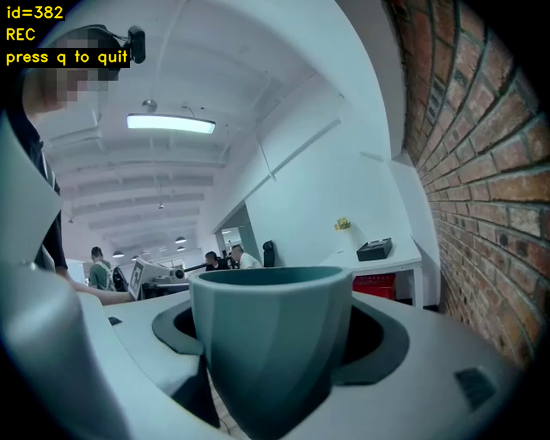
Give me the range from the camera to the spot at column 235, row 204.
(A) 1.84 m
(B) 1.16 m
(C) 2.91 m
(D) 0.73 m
(C) 2.91 m
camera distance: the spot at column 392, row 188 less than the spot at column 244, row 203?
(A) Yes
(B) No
(A) Yes
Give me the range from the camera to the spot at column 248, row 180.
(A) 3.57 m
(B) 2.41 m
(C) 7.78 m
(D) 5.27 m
(B) 2.41 m
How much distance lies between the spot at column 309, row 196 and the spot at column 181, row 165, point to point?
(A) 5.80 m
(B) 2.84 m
(B) 2.84 m
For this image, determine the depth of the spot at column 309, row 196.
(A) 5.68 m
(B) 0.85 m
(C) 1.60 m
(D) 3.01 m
(C) 1.60 m
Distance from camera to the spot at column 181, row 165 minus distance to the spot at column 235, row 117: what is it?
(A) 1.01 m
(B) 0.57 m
(B) 0.57 m
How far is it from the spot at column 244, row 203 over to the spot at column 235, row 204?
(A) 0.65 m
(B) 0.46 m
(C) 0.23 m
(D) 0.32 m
(C) 0.23 m
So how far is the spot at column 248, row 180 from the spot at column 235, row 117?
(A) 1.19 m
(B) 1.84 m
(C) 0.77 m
(A) 1.19 m
